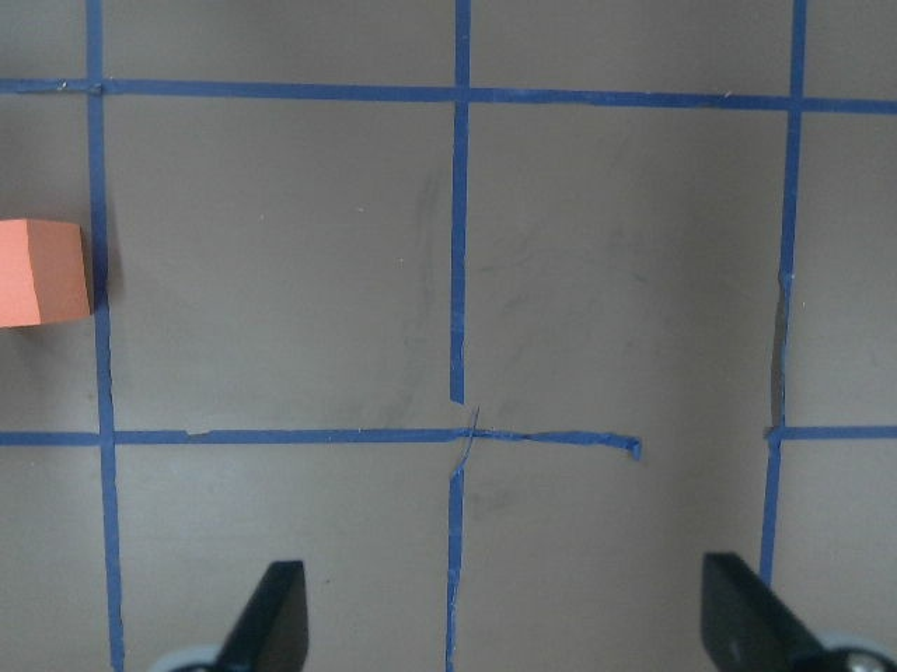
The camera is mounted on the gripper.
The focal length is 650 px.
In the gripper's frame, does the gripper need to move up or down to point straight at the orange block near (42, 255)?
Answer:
Up.
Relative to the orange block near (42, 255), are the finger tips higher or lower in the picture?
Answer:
Lower.
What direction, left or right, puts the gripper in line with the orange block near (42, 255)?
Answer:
Left.
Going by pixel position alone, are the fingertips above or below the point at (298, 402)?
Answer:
Below.
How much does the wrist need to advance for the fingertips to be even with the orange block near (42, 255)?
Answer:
~238 millimetres.
